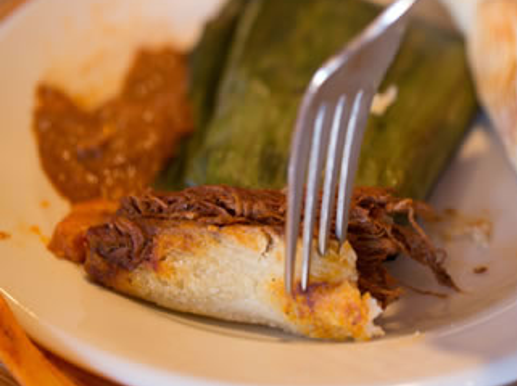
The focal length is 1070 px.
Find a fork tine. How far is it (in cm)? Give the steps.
Location: (295, 190)
Edges: (287, 291), (305, 98)
Size in pixels = sqrt((305 - 287)**2 + (291 - 98)**2) = 194 px
True size ~ 5.1 cm
Distance from the camera = focal length * true size / size in pixels = 1070 * 5.1 / 194 = 28.1 cm
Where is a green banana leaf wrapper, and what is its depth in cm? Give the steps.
Location: (277, 79)
Edges: (190, 82), (474, 98)
Size in pixels = sqrt((474 - 190)**2 + (98 - 82)**2) = 284 px
True size ~ 10.8 cm
Distance from the camera = focal length * true size / size in pixels = 1070 * 10.8 / 284 = 40.7 cm
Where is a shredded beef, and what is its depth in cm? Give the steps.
Location: (271, 213)
Edges: (90, 229), (442, 251)
Size in pixels = sqrt((442 - 90)**2 + (251 - 229)**2) = 353 px
True size ~ 10.8 cm
Distance from the camera = focal length * true size / size in pixels = 1070 * 10.8 / 353 = 32.7 cm
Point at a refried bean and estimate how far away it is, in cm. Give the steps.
Location: (115, 131)
Edges: (47, 176), (186, 82)
Size in pixels = sqrt((186 - 47)**2 + (176 - 82)**2) = 168 px
True size ~ 6.3 cm
Distance from the camera = focal length * true size / size in pixels = 1070 * 6.3 / 168 = 40.1 cm
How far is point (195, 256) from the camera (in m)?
0.321
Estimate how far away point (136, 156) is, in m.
0.398
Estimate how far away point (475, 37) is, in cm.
41.5
